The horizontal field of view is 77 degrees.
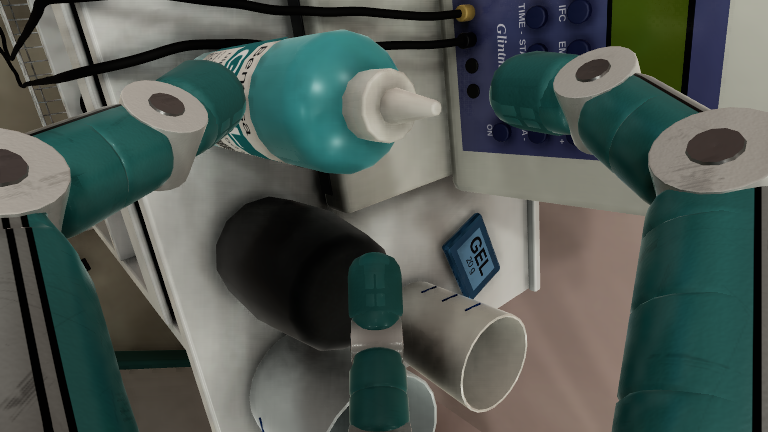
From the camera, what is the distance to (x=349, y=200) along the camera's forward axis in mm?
303

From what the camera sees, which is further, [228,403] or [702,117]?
[228,403]

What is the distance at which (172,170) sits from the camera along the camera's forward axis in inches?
3.71

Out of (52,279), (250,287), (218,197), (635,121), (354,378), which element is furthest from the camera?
(218,197)

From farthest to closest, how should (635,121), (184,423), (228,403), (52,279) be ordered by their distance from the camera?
(184,423) → (228,403) → (635,121) → (52,279)

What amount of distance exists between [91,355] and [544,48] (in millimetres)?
272

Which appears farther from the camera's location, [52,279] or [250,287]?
[250,287]

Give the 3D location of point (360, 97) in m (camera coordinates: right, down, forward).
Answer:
(-0.007, -0.037, 0.150)

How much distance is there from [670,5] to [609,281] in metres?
0.40

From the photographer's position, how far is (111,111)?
86 mm

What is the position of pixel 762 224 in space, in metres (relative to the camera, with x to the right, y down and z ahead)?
(0.047, 0.001, 0.060)

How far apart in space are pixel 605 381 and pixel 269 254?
53.9 centimetres

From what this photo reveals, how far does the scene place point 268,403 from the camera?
0.963 ft

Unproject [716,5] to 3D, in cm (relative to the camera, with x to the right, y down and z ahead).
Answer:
(15.0, -9.5, 21.6)

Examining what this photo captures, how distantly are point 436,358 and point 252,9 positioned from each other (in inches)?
9.60

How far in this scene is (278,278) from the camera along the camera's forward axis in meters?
0.23

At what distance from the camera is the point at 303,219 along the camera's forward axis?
0.25 metres

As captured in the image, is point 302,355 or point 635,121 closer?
point 635,121

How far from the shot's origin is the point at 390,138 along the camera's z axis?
0.519 feet

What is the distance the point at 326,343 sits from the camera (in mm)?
231

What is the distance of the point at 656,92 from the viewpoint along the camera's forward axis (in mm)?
84

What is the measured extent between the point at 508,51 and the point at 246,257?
0.20 m

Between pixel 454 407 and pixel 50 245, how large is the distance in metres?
0.93
